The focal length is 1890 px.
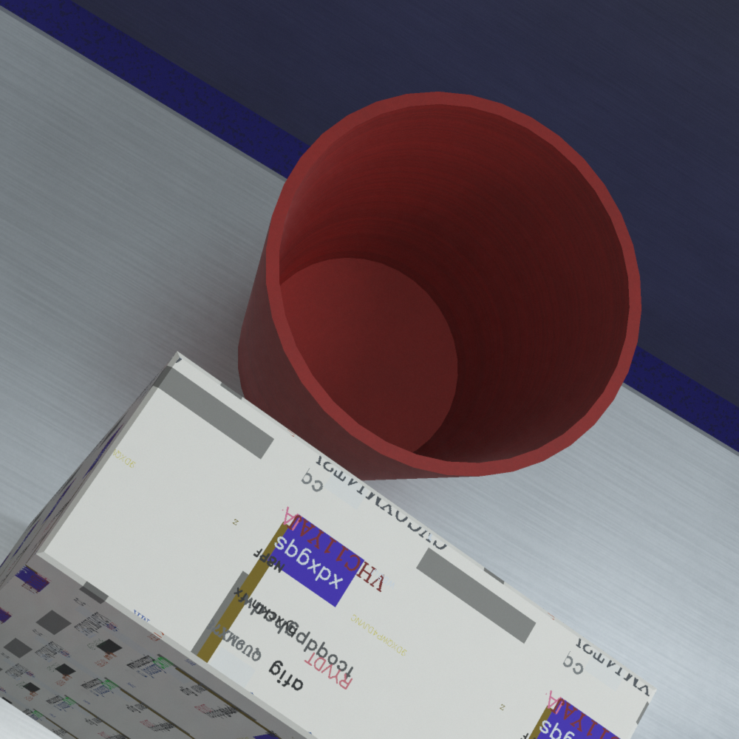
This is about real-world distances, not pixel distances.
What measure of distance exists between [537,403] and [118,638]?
0.176 m

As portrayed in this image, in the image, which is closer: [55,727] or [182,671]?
[182,671]

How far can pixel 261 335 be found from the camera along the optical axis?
431 mm

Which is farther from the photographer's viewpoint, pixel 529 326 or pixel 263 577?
pixel 529 326

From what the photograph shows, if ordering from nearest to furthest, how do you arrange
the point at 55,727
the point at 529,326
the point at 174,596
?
the point at 174,596
the point at 55,727
the point at 529,326

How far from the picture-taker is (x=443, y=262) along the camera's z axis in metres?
0.492

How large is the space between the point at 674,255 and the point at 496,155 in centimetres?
67.8

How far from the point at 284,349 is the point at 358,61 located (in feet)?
2.281

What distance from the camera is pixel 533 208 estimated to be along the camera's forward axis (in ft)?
1.495

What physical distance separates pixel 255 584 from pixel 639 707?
6.6cm

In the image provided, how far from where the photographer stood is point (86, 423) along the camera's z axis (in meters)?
0.475

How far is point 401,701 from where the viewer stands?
0.954 ft

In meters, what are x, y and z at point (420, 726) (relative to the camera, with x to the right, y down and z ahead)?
(0.008, 0.055, 0.291)

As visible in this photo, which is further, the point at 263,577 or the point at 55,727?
the point at 55,727

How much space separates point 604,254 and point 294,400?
3.20 inches

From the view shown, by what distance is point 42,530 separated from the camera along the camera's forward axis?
328 mm

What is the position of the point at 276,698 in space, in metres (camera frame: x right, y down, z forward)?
(-0.014, 0.050, 0.285)

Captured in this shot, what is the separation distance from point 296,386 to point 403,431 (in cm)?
8.7

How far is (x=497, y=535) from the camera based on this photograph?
50.1 centimetres

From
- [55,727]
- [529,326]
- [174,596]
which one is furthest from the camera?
[529,326]

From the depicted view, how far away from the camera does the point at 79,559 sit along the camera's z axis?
0.281 meters

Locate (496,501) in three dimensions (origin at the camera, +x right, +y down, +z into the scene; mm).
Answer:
(34, 35, 503)

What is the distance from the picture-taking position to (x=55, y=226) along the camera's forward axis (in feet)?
1.589
